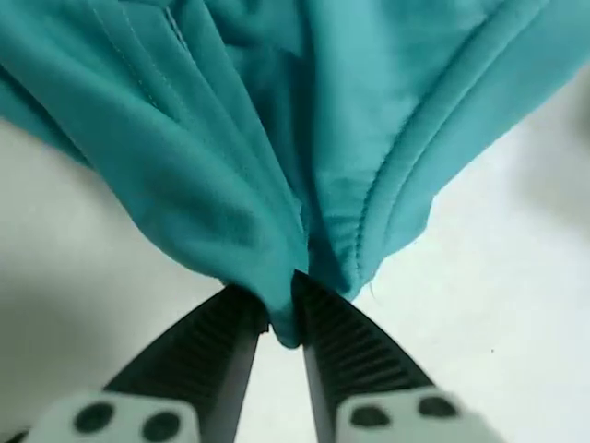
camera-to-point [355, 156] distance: 0.15 m
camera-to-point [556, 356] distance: 0.19 m
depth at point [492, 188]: 0.17 m
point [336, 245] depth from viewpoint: 0.15 m
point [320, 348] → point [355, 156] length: 0.07 m
